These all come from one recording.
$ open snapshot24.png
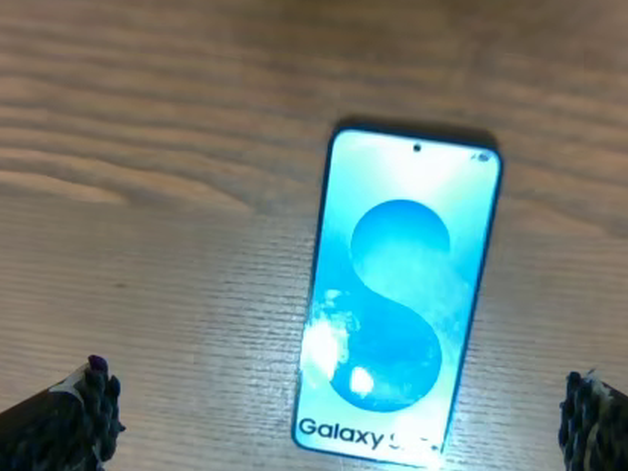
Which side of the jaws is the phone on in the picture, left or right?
right
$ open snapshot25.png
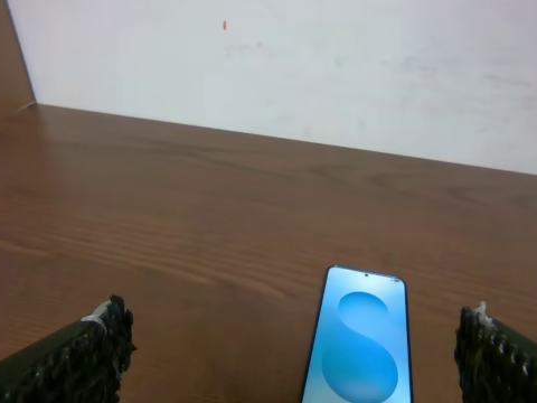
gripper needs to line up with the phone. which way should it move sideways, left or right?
right
